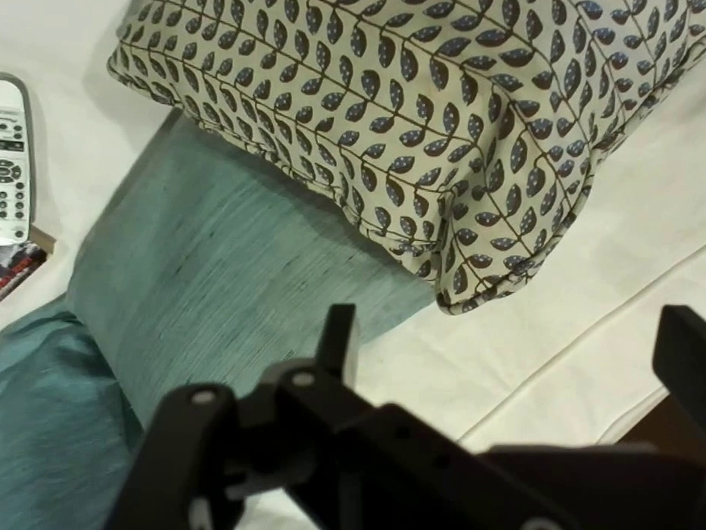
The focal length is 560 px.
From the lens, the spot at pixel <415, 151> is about 38.1cm away.
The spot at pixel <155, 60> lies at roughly 48.2cm from the camera.
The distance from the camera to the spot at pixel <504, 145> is 35.5cm.
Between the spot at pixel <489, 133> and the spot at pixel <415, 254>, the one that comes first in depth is the spot at pixel <489, 133>.
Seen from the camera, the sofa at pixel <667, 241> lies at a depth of 47.1cm.
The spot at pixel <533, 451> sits 9.5cm from the camera.
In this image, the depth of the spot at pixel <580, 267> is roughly 49.2cm.
